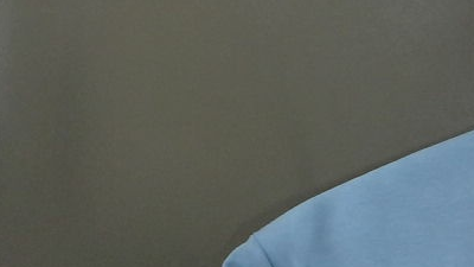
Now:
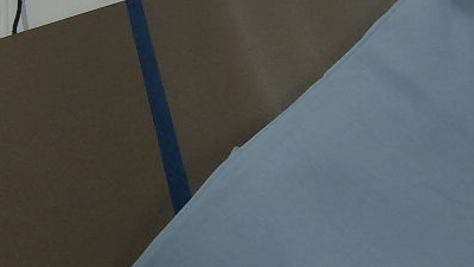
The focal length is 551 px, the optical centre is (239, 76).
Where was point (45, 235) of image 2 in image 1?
out of view
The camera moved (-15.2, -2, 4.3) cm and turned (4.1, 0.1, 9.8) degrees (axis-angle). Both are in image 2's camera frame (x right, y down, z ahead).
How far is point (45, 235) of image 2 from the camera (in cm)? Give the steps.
Same point in image 1: out of view, so can't triangulate
Depth ≈ 27.2 cm
